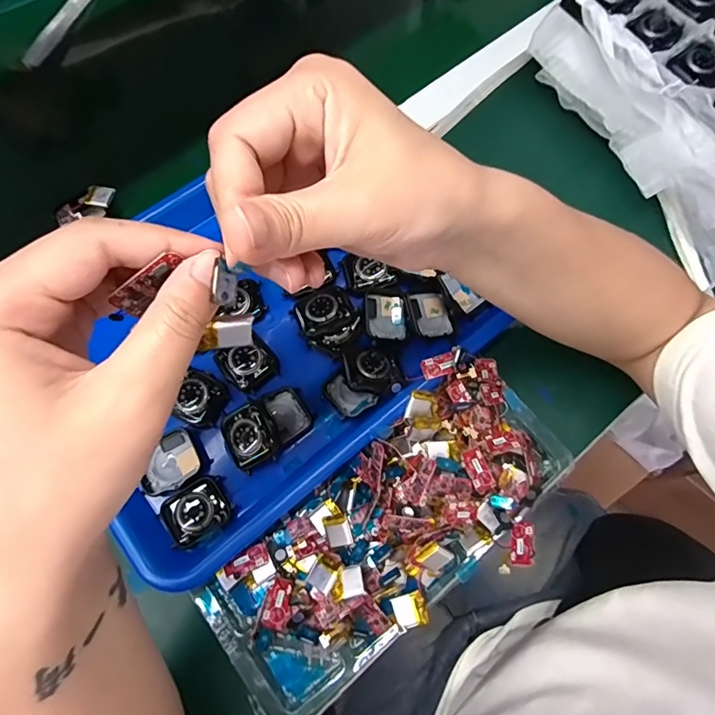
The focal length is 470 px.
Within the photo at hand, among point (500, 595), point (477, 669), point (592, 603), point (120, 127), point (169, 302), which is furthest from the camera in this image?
point (120, 127)

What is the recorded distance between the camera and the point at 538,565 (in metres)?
0.45

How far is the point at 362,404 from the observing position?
0.34 metres

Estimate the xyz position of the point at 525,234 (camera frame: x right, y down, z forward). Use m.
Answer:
(0.076, -0.056, 0.212)

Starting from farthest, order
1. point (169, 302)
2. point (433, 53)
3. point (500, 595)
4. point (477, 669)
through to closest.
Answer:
point (433, 53), point (500, 595), point (477, 669), point (169, 302)

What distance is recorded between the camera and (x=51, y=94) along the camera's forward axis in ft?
2.80

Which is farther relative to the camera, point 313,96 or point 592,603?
point 592,603

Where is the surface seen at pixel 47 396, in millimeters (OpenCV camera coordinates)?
(-82, 10, 123)

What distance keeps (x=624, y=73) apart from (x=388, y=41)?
0.67 meters

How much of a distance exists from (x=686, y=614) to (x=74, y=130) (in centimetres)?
112.6

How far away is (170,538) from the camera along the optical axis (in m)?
0.31

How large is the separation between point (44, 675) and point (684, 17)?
582 mm

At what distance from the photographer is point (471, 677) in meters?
0.39

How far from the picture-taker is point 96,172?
0.95 m

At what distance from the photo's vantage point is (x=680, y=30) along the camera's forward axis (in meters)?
0.38

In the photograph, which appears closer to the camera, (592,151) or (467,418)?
(467,418)

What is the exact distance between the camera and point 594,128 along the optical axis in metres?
0.41

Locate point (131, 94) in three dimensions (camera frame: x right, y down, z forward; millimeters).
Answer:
(-444, -516, 915)

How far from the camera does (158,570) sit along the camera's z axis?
288mm

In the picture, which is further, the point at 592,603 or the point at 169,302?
the point at 592,603

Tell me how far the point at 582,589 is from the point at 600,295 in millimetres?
304

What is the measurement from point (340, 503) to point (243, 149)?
23.8cm

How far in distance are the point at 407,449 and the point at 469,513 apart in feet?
0.18
